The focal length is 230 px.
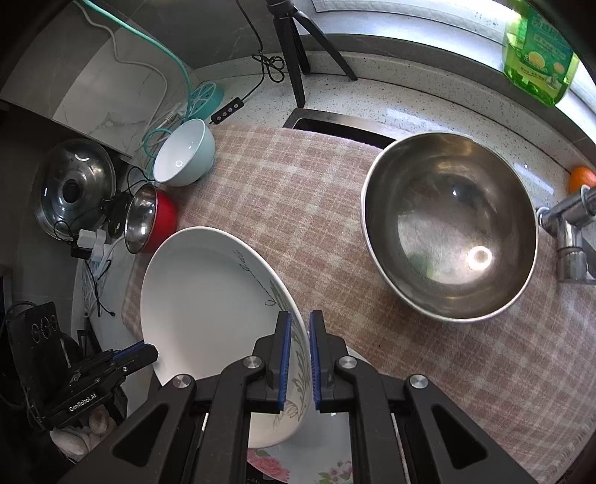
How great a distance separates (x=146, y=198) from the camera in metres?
0.31

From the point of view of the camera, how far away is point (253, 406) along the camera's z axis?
6.5cm

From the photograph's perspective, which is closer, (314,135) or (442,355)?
(442,355)

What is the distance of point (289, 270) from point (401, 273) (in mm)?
120

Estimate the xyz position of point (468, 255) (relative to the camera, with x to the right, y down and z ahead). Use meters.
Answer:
(0.140, -0.003, 0.153)

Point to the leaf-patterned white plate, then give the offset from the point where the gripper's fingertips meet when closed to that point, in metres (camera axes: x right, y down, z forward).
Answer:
(208, 320), offset (-0.077, 0.015, 0.049)

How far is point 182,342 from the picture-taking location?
189 mm

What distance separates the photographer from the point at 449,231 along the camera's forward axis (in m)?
0.16

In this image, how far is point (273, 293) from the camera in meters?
0.14

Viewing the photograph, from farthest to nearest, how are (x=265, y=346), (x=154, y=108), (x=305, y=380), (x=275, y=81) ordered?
(x=154, y=108) > (x=275, y=81) > (x=305, y=380) > (x=265, y=346)

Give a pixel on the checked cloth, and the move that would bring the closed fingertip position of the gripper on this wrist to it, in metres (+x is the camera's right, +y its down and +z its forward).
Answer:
(298, 209), offset (-0.002, -0.091, 0.119)

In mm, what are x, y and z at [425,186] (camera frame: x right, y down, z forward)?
(104, -60, 164)

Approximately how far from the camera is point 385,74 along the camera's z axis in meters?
0.24

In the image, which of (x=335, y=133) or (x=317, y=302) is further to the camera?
(x=335, y=133)

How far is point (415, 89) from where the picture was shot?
0.25m

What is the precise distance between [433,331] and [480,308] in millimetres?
69

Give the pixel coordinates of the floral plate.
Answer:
(316, 462)

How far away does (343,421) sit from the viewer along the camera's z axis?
18.7 centimetres

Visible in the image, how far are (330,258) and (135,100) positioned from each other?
59.2cm

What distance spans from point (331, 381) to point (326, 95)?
38.0 centimetres
